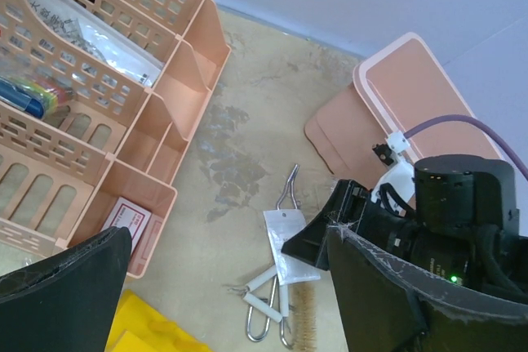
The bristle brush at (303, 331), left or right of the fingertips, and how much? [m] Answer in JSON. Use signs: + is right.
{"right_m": 0.076}
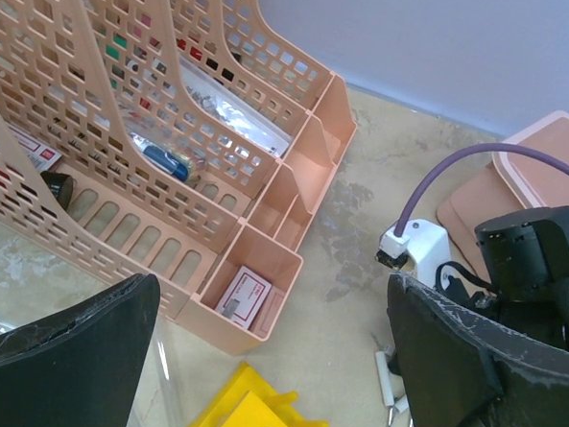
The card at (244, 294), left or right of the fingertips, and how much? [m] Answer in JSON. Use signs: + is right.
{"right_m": -0.041}
